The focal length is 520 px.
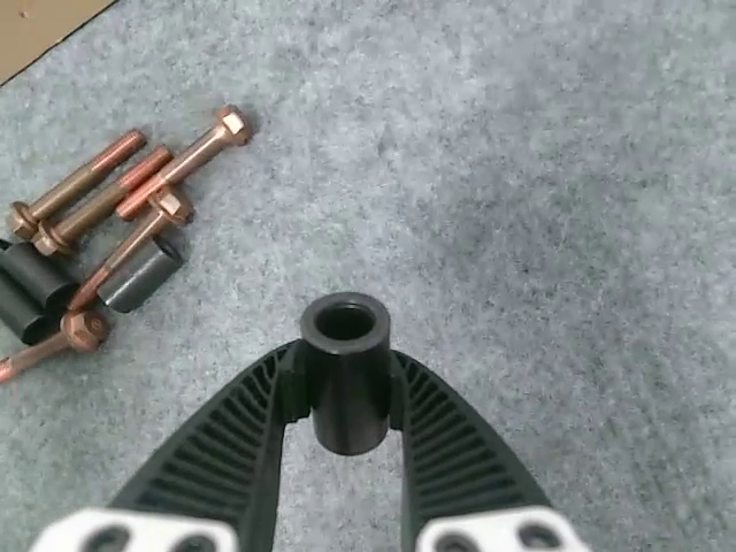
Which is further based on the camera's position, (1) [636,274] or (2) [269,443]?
(1) [636,274]

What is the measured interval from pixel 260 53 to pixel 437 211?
0.387 feet

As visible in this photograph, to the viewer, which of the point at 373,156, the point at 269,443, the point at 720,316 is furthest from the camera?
the point at 373,156

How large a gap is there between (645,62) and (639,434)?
15.0 cm

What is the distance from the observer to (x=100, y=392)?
239 millimetres

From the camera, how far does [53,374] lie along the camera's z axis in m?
0.245

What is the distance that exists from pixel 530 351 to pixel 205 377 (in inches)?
5.53

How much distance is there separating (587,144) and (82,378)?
0.247m

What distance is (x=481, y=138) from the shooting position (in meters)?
0.224

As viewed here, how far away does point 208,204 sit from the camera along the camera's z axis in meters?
0.244

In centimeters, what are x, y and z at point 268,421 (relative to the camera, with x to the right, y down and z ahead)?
(-2.2, 2.8, 10.1)

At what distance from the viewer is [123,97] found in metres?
0.262

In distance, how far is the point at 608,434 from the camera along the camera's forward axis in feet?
0.647

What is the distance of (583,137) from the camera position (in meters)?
0.216

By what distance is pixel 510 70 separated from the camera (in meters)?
0.226

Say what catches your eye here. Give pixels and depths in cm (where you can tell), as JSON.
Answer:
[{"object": "loose sleeve", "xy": [138, 273], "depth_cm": 22.8}, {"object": "black sleeve", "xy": [344, 344]}]

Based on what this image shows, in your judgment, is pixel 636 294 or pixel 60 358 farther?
pixel 60 358

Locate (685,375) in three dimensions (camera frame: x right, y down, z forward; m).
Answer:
(0.115, 0.037, 0.195)
